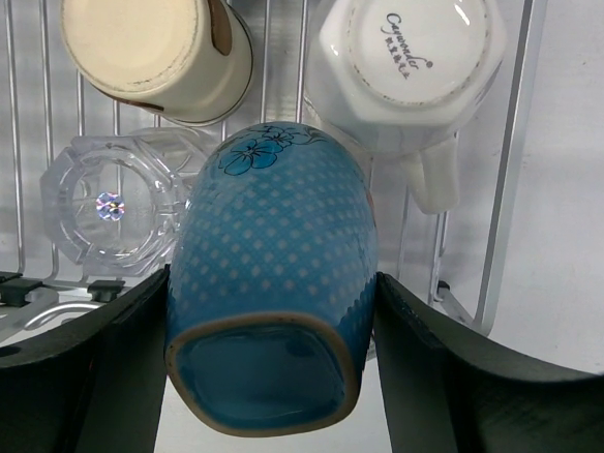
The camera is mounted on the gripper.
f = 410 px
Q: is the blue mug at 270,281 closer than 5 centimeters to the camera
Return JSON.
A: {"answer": false}
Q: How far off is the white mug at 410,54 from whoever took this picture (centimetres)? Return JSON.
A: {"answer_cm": 13.6}
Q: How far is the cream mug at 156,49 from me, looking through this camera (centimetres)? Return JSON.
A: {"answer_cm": 16.6}
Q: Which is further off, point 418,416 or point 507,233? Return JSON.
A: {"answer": "point 507,233"}
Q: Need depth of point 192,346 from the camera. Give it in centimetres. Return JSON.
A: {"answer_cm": 10.6}
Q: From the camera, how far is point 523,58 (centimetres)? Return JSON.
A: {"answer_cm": 19.3}
